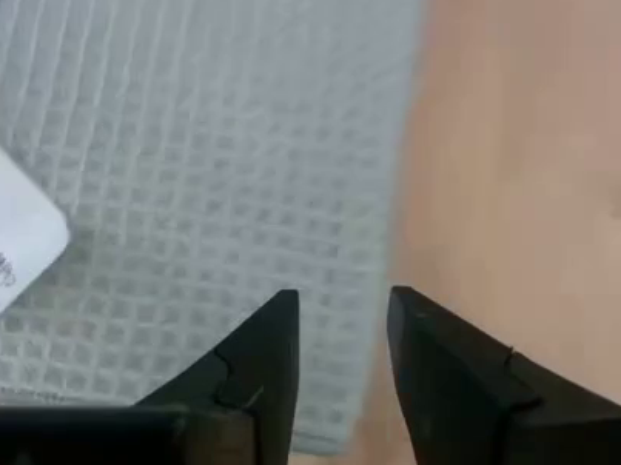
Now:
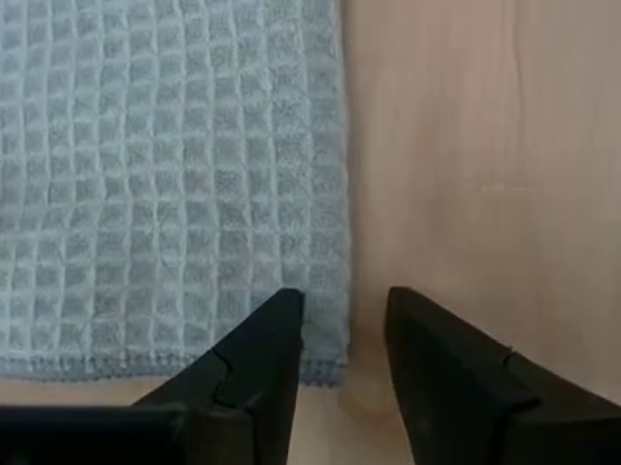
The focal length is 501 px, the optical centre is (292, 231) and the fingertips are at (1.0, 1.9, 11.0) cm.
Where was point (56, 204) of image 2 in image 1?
[153, 277]
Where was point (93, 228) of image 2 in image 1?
[187, 303]
